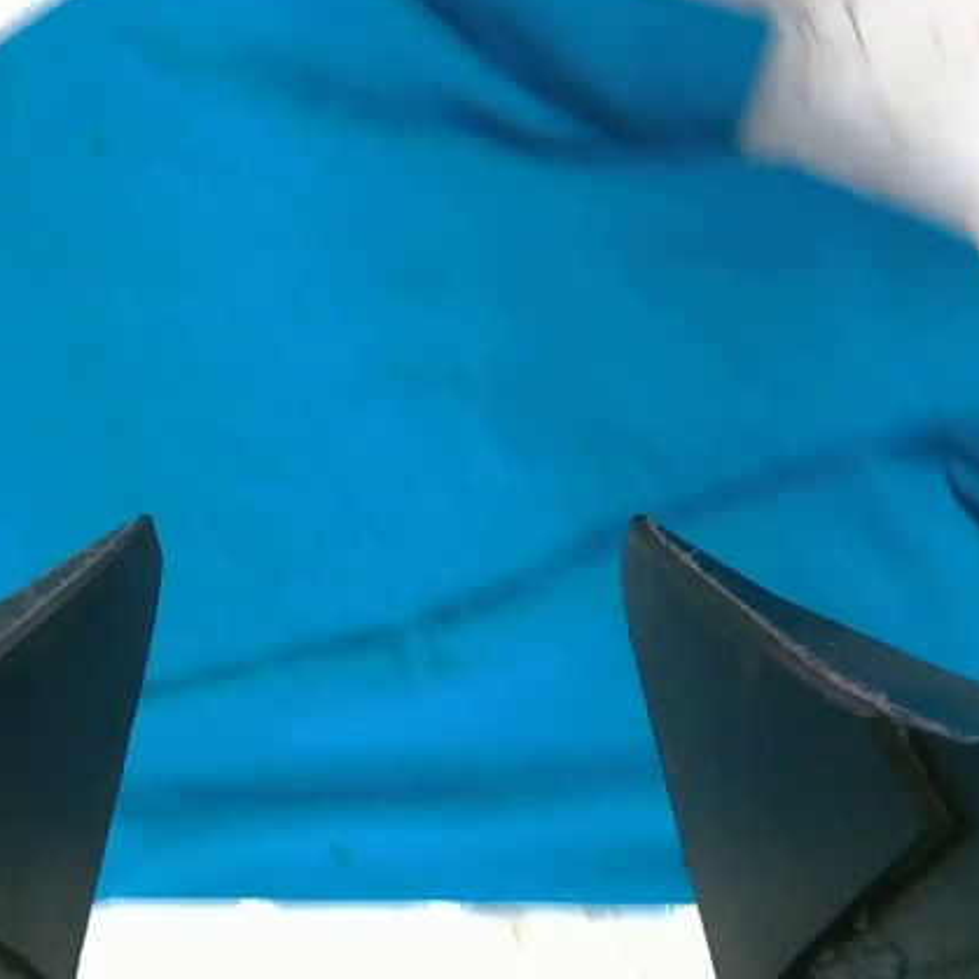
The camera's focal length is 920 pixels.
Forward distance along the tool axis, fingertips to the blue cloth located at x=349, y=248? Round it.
Depth-wise, along the approach, the blue cloth located at x=349, y=248 lies in front of the fingers by 14 centimetres.
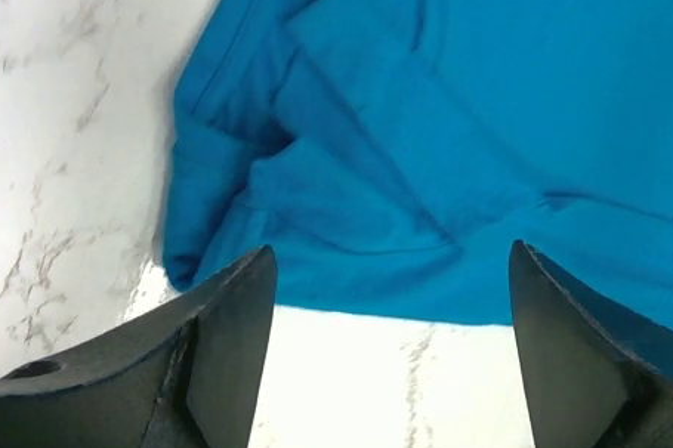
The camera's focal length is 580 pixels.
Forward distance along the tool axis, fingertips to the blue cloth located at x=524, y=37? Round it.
Depth-wise, along the approach, the blue cloth located at x=524, y=37 lies in front of the fingers by 21 centimetres.
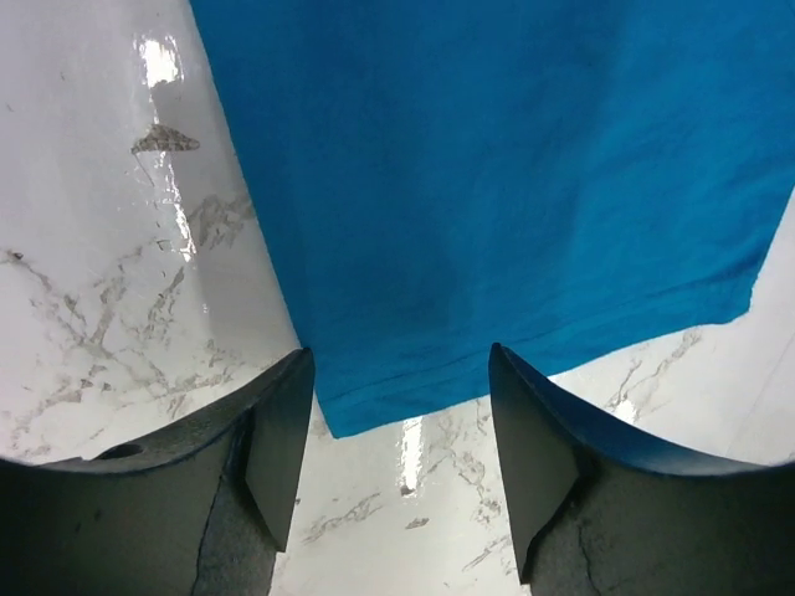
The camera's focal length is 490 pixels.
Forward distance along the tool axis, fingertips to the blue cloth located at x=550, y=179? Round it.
Depth-wise, along the approach, the blue cloth located at x=550, y=179 lies in front of the fingers by 3 centimetres.
